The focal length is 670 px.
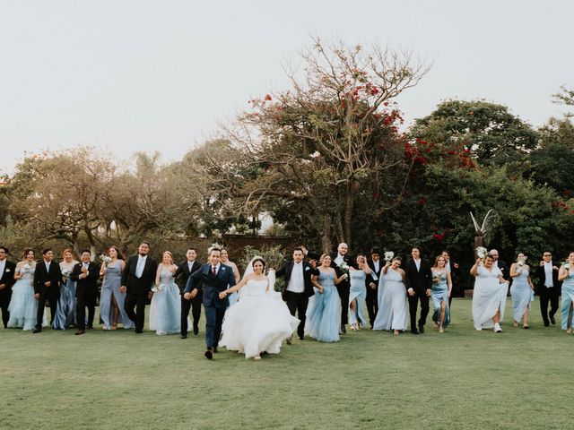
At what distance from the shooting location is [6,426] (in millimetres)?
5832

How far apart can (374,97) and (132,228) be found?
12366 millimetres

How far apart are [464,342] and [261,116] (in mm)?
17694

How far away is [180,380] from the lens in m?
8.05

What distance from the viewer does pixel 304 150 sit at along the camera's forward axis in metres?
29.1

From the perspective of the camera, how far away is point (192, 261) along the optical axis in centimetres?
1363

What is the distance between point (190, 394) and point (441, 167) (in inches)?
969

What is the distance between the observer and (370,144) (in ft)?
97.3

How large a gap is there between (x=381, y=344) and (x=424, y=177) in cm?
2044

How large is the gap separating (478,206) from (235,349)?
21.1 meters

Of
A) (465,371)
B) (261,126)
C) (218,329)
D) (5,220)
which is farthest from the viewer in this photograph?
(5,220)

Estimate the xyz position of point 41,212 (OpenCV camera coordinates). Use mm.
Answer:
(-10739, -98, 29125)

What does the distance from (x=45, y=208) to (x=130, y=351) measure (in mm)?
20161

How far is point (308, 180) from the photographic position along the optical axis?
29750 millimetres

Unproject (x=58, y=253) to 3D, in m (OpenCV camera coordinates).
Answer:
(-10.49, 1.79, 30.56)

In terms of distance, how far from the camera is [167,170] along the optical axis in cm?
3256

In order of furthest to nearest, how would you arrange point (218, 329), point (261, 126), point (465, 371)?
point (261, 126) → point (218, 329) → point (465, 371)

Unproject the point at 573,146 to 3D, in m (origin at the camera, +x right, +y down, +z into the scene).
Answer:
(16.06, -3.84, 37.28)

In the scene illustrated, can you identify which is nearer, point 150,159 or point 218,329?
point 218,329

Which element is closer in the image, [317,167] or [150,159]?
[317,167]

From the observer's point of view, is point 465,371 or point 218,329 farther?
point 218,329

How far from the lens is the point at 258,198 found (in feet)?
96.6

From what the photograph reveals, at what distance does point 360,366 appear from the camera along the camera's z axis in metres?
9.17
